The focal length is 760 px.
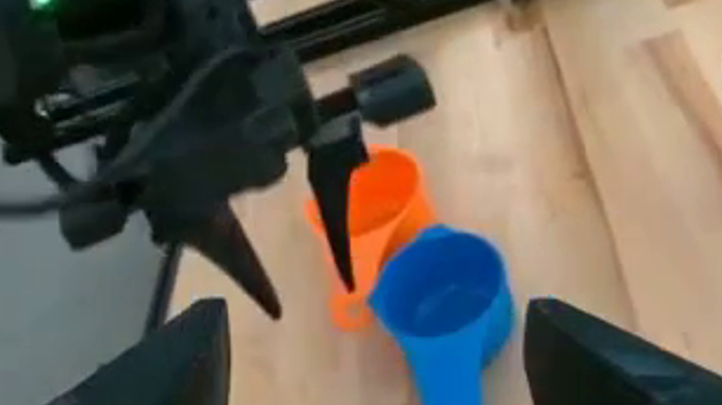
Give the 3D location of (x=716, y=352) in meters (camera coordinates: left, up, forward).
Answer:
(-0.191, -0.080, 0.421)

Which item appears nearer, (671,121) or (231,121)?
(231,121)

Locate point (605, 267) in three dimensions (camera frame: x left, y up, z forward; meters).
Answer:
(-0.151, -0.040, 0.482)

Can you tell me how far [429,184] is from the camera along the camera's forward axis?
1.942 feet

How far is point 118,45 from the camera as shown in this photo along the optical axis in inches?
11.76

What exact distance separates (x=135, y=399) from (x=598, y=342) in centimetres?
5.3

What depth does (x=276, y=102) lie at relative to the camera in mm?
296

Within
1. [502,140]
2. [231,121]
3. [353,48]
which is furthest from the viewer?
[353,48]

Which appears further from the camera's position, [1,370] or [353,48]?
[1,370]

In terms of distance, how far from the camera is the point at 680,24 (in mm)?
607

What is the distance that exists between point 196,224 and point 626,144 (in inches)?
13.04

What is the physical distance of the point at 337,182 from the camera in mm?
363

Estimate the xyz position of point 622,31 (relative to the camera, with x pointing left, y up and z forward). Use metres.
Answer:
(-0.211, 0.139, 0.628)

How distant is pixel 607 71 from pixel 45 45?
1.489ft

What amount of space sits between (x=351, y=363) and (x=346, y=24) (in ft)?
1.294

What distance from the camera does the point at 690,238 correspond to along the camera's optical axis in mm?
473

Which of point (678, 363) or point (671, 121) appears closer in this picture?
point (678, 363)

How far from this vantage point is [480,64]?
670 mm

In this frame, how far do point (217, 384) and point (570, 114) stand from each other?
0.531 m

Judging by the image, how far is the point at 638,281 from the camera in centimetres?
46.7

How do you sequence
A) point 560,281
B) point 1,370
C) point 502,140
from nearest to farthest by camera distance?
1. point 560,281
2. point 502,140
3. point 1,370

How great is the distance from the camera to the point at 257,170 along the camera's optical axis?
30.2cm

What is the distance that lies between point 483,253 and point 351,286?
0.112m
